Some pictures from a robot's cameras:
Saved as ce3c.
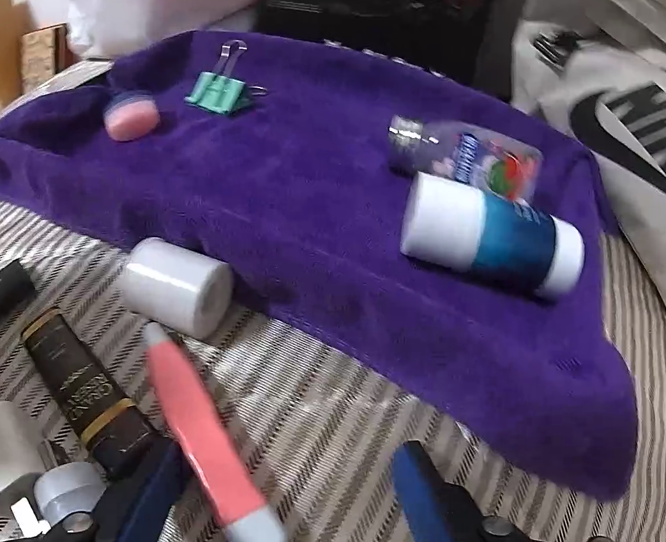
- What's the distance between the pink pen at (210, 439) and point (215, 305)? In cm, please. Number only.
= 4.7
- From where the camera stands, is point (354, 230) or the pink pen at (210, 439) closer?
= pink pen at (210, 439)
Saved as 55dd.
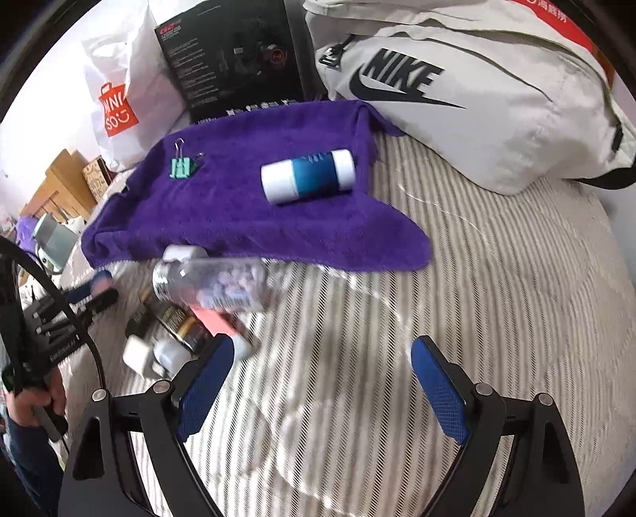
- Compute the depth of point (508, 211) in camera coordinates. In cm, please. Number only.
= 18.3
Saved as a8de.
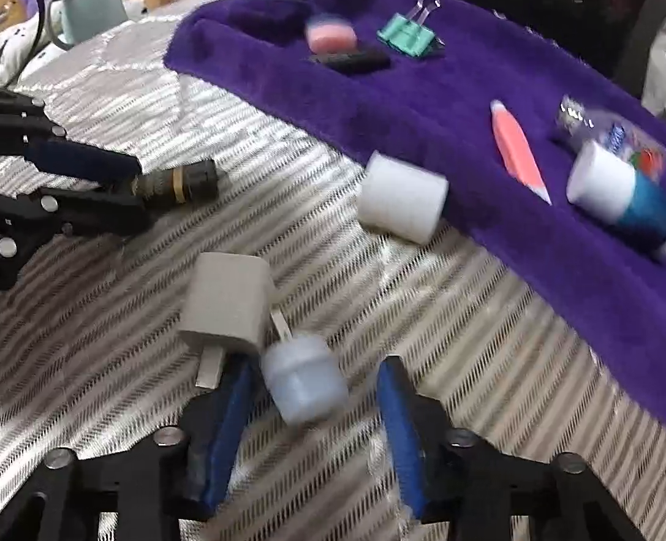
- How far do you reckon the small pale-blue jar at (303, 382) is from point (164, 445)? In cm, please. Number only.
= 4.6
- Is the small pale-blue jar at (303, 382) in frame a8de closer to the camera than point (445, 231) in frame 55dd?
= yes
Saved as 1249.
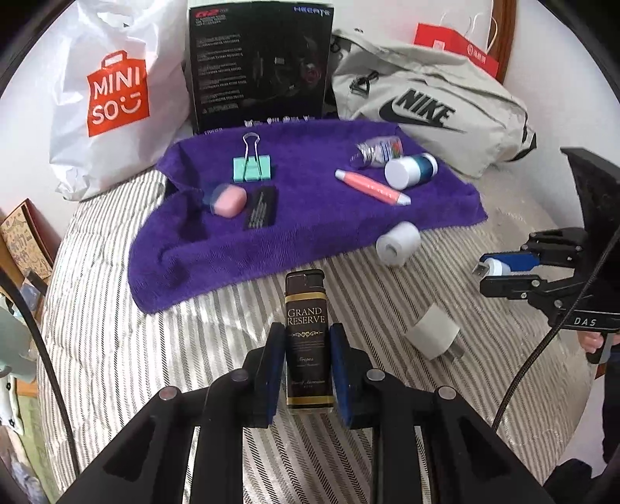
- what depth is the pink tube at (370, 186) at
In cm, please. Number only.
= 23.9
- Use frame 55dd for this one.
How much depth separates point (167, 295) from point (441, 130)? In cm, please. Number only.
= 3.6
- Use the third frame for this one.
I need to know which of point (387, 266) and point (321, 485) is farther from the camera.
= point (387, 266)
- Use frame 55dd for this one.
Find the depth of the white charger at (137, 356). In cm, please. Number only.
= 13.7
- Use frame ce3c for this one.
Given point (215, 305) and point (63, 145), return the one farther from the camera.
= point (63, 145)
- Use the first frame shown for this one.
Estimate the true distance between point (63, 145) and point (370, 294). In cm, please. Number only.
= 22.9
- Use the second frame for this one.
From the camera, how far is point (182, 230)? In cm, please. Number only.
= 17.4
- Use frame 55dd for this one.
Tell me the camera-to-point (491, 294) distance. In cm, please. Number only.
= 15.0
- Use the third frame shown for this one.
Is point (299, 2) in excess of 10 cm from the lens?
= yes
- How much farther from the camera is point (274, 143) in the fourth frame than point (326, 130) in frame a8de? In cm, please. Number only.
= 11.2
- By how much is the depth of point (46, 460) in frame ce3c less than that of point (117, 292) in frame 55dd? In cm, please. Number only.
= 11.3
